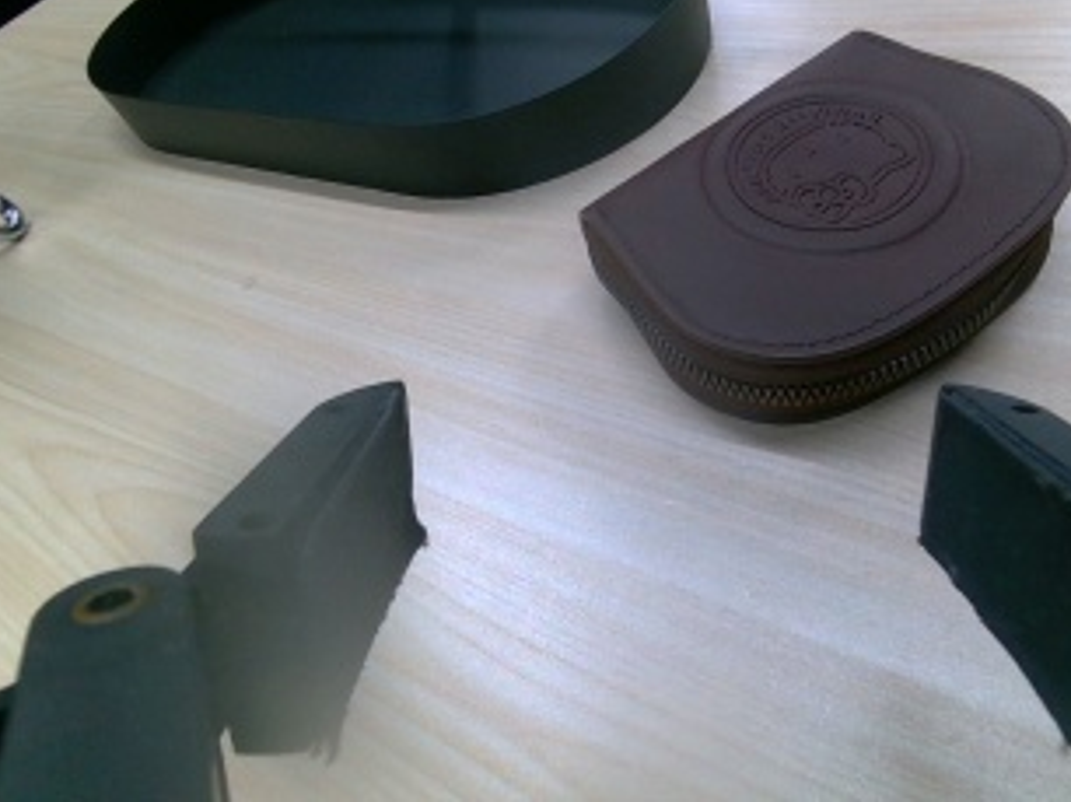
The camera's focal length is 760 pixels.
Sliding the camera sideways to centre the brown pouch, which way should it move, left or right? right
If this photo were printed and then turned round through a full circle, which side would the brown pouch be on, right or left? right
